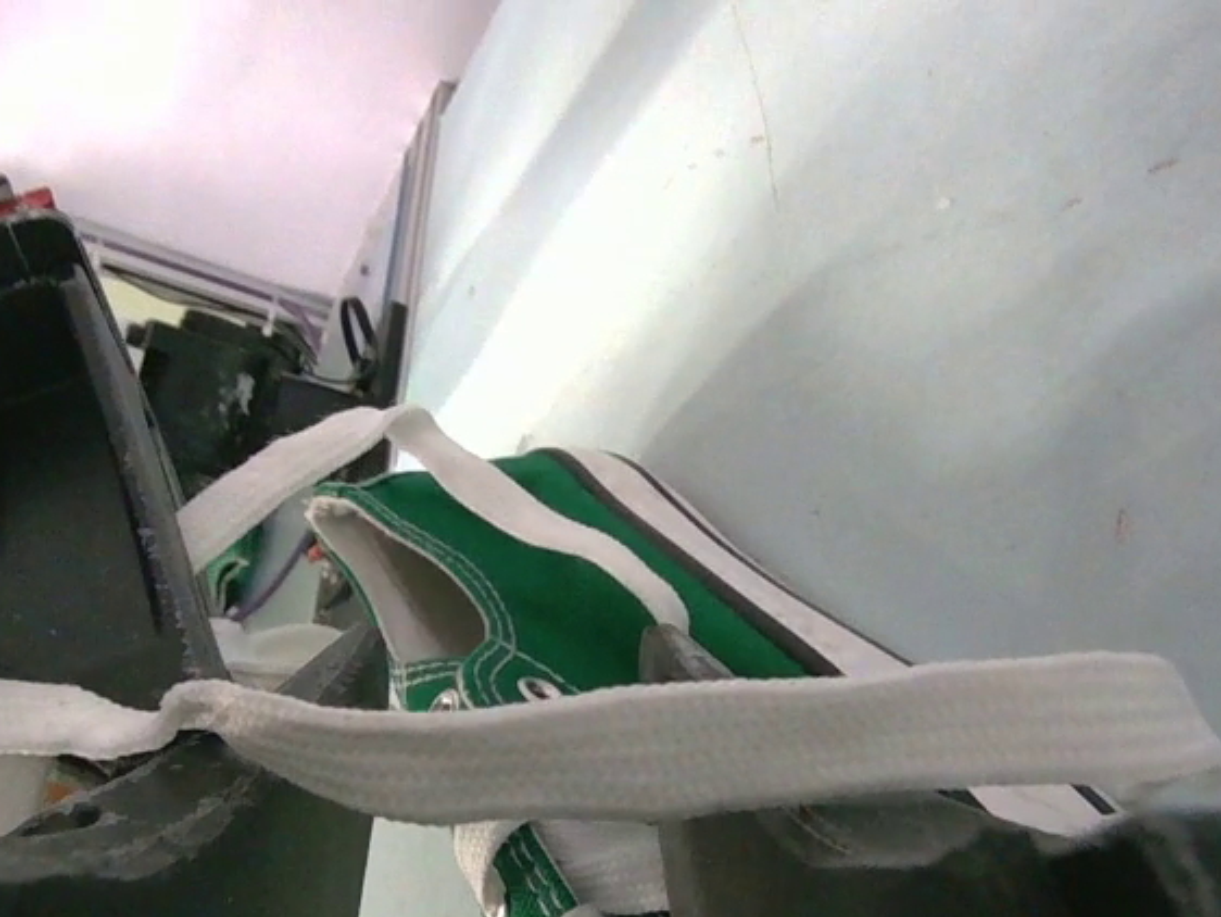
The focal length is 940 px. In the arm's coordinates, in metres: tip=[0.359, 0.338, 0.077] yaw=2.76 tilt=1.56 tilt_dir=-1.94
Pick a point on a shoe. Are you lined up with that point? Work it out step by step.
Shoe: pixel (561, 598)
Where the gripper would land if lowered vertically: (507, 635)
Error right in the image ≈ -0.016 m, ignoring height (the point only appears right of the landing spot because of the viewpoint)
Error up in the image ≈ 0.023 m
Image right, in the arm's axes = (cos(yaw), sin(yaw)) = (cos(2.76), sin(2.76)) = (-0.928, 0.372)
Image up, in the arm's axes = (-sin(yaw), cos(yaw)) = (-0.372, -0.928)
Move = error right * image right + error up * image up = -0.016 * (-0.928, 0.372) + 0.023 * (-0.372, -0.928) = (0.006, -0.027) m
New position = tip + move = (0.359, 0.338) + (0.006, -0.027) = (0.365, 0.311) m
Distance to move = sqrt(0.006^2 + (-0.027)^2) = 0.028 m
Lined up (within 0.02 m)? 0.028 >= 0.02, so no
